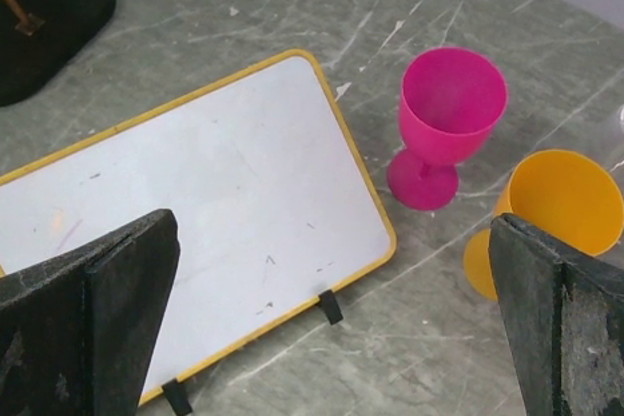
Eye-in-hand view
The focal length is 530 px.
Let me know the depth of the whiteboard @ (253, 161). (Unit: cm) Answer: 44.8 centimeters
What's the grasp width for the pink plastic goblet @ (454, 95), in cm? Answer: 7.2 centimeters
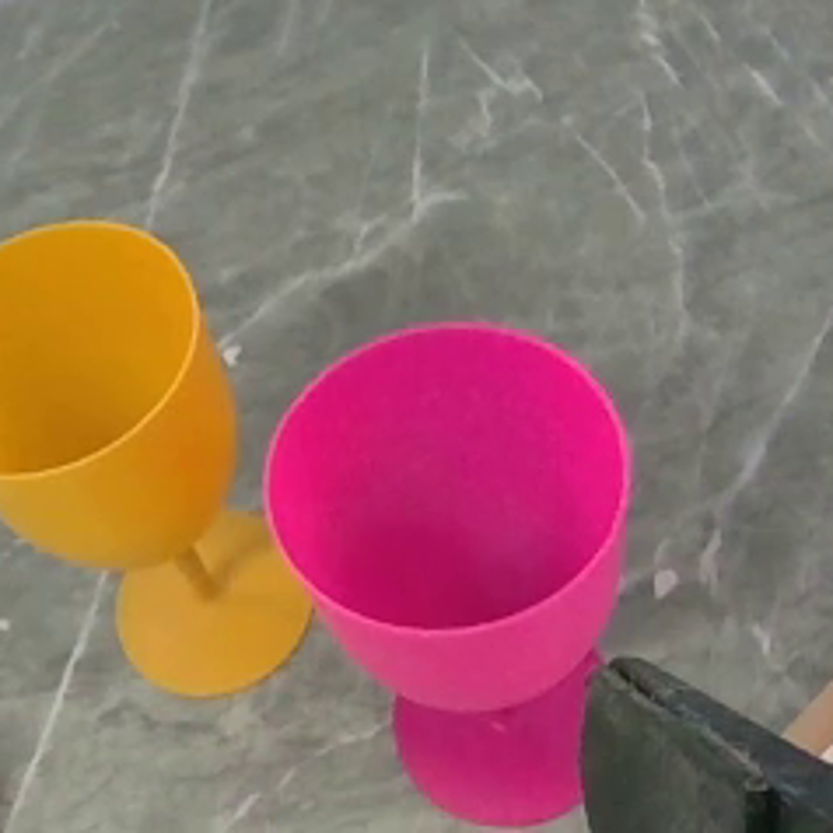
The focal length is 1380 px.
Let me know the depth of the pink plastic goblet @ (453, 474). (Unit: cm) Answer: 36.9 centimeters
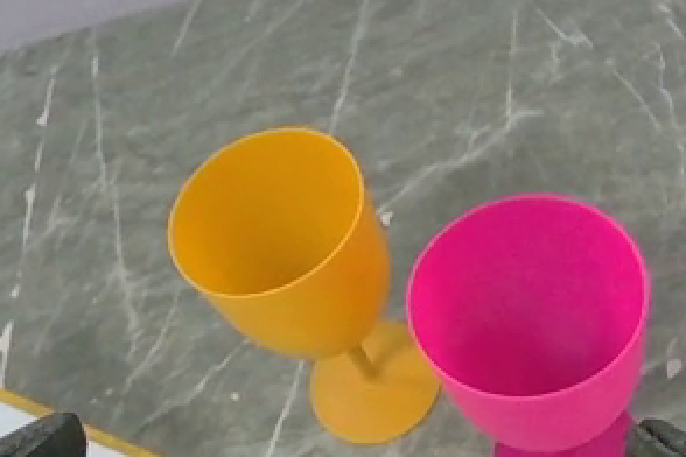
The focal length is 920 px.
Let me know the depth of the orange plastic goblet @ (274, 227). (Unit: cm) Answer: 42.1 centimeters
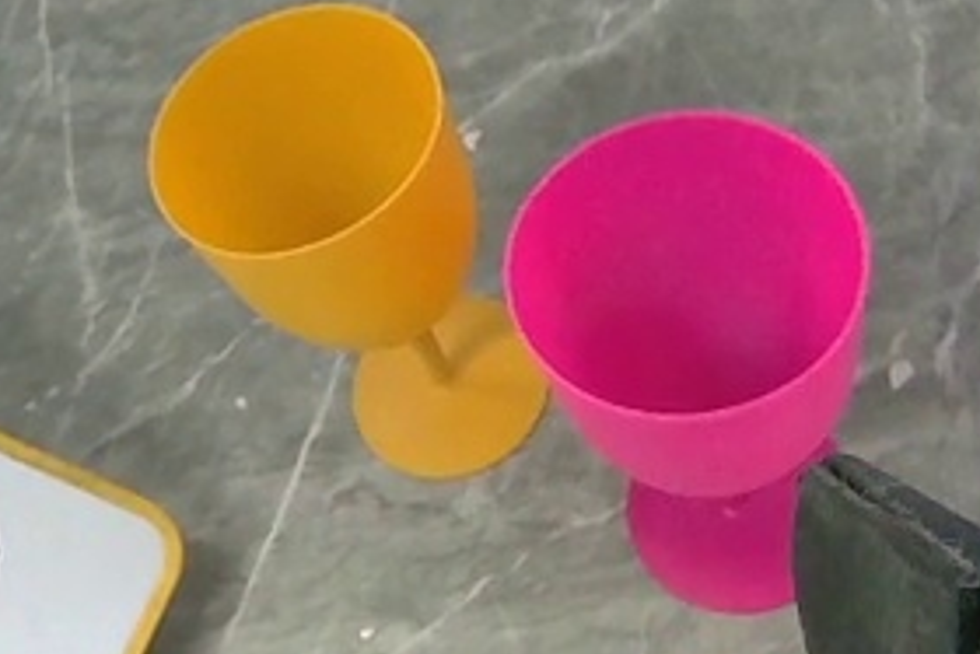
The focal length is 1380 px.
Let me know the depth of the orange plastic goblet @ (313, 166). (Unit: cm) Answer: 42.6 centimeters
